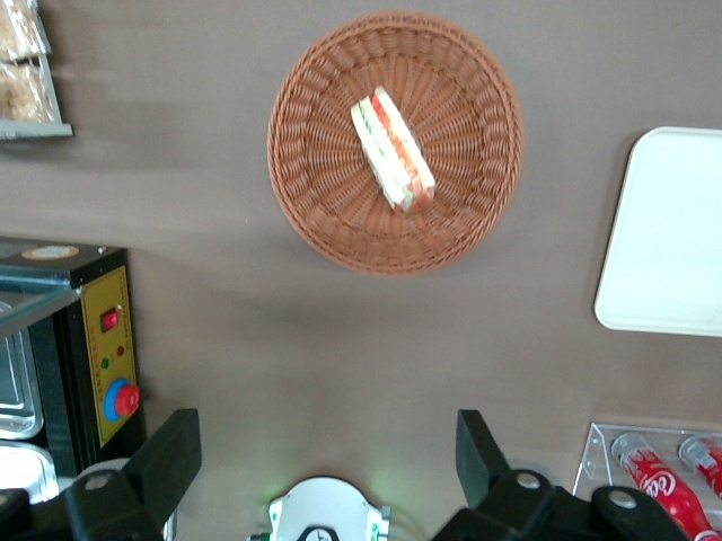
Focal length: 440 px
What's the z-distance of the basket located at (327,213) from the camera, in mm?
571 millimeters

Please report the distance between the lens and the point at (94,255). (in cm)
55.6 centimeters

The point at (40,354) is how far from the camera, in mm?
514 millimeters

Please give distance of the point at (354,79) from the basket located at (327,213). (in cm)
16.6 centimeters

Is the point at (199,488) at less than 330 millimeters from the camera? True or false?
false

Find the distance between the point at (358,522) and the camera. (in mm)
659 millimeters

